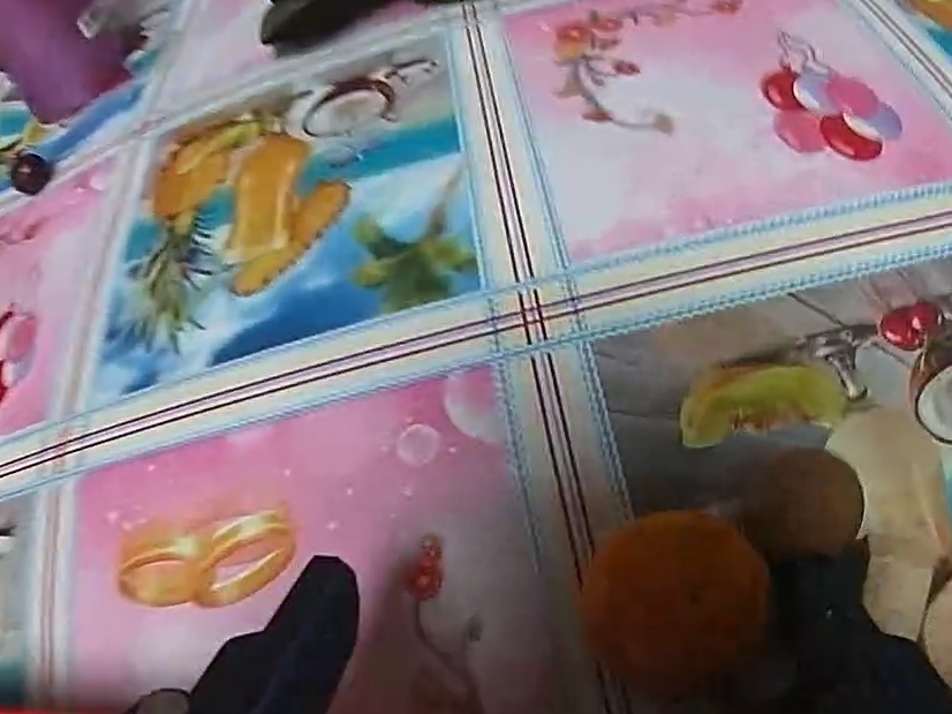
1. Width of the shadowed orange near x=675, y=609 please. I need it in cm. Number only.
3.1
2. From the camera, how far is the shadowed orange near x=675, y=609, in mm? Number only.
108
